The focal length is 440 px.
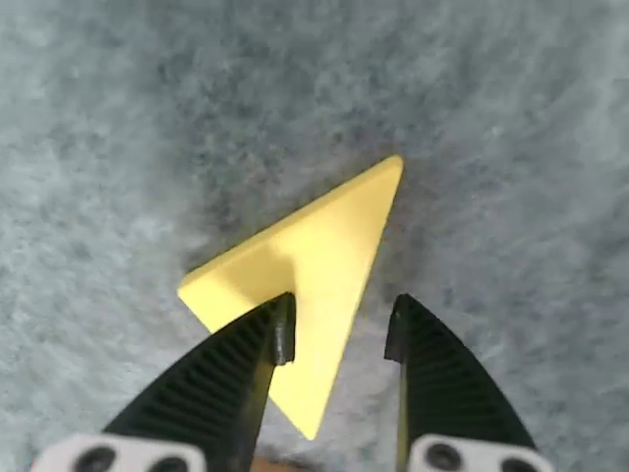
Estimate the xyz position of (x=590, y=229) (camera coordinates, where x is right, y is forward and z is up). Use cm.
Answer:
(6.1, 10.3, 0.2)

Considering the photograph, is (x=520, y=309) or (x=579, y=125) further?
(x=520, y=309)

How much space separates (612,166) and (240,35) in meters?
0.082

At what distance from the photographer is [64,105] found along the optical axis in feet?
0.299

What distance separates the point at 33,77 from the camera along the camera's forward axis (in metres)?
0.088

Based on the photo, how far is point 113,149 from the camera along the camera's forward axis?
95 mm

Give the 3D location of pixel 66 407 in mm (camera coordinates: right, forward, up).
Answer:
(-78, 134, -52)

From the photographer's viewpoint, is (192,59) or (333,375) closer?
(192,59)

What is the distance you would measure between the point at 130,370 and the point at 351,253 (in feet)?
0.240

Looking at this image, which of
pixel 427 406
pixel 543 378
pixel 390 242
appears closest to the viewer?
pixel 427 406

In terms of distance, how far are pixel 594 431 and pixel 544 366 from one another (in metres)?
0.035

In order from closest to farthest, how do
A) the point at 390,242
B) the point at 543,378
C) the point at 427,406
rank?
the point at 427,406, the point at 390,242, the point at 543,378

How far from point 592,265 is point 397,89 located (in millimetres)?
64

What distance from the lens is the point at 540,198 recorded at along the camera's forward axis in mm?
99

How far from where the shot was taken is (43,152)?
0.096 meters

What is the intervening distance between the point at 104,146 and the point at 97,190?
0.011 m

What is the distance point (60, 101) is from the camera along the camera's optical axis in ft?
0.297

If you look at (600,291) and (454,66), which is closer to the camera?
(454,66)

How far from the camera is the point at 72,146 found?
0.311 ft

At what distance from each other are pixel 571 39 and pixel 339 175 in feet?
0.167

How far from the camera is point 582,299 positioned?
112 millimetres

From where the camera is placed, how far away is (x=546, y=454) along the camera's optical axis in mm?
141

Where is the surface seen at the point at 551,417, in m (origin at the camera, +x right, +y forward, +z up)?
(0.068, 0.133, -0.054)
